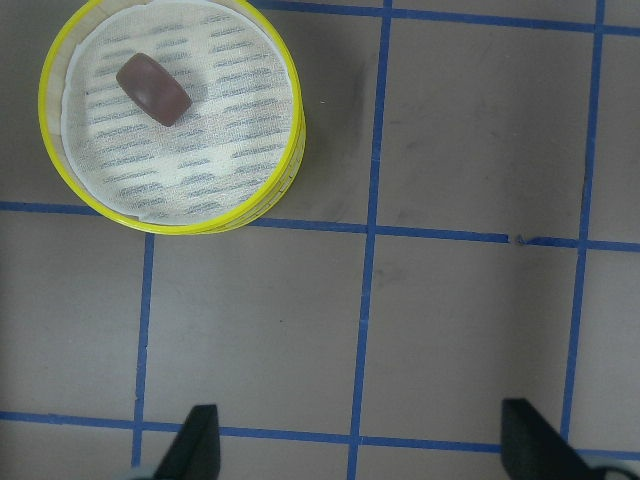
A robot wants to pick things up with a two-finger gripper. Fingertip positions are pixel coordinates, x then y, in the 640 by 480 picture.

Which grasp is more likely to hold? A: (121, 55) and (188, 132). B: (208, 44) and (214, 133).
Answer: A

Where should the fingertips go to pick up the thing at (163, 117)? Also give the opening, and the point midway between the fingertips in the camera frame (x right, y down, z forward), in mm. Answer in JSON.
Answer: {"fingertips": [[133, 116], [180, 68]], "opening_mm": 60, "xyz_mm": [-150, -129, 410]}

